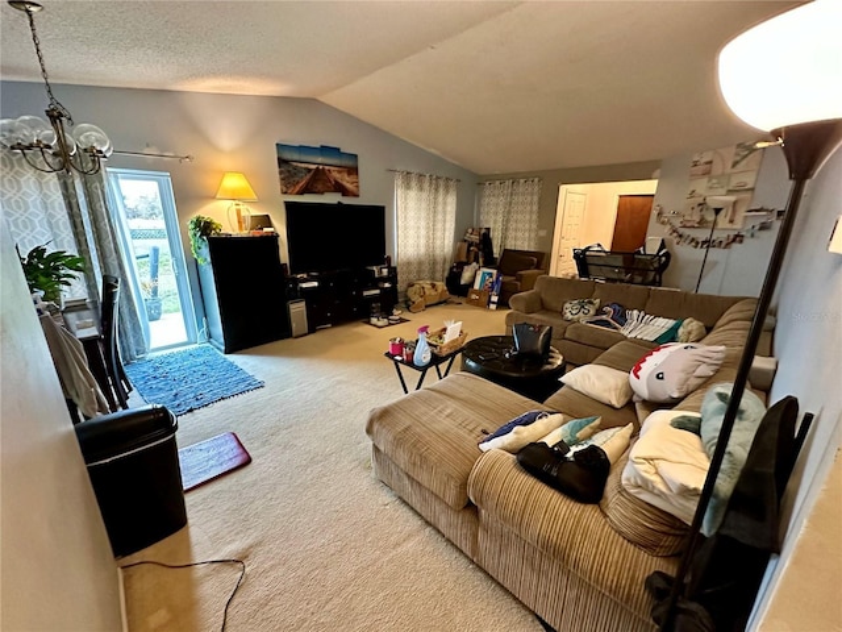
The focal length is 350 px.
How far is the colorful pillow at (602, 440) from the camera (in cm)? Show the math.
Endpoints: (569, 458), (633, 424)
Real span ≈ 26.5 cm
Span in the image = √((633 - 569)² + (458 - 424)²) = 72 px
Distance = focal length × real span / span in the image = 350 × 26.5 / 72 = 128.8 cm
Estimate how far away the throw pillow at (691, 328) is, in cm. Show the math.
Endpoints: (677, 331), (706, 331)
Real span ≈ 24.2 cm
Span in the image = 706 - 677 = 29 px
Distance = focal length × real span / span in the image = 350 × 24.2 / 29 = 292.1 cm
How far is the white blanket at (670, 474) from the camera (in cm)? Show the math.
Endpoints: (691, 411), (661, 510)
Real span ≈ 26.9 cm
Span in the image = √((691 - 661)² + (510 - 411)²) = 103 px
Distance = focal length × real span / span in the image = 350 × 26.9 / 103 = 91.4 cm
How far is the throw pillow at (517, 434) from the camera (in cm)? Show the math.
Endpoints: (485, 452), (556, 412)
Real span ≈ 33.6 cm
Span in the image = √((556 - 485)² + (452 - 412)²) = 81 px
Distance = focal length × real span / span in the image = 350 × 33.6 / 81 = 145.2 cm
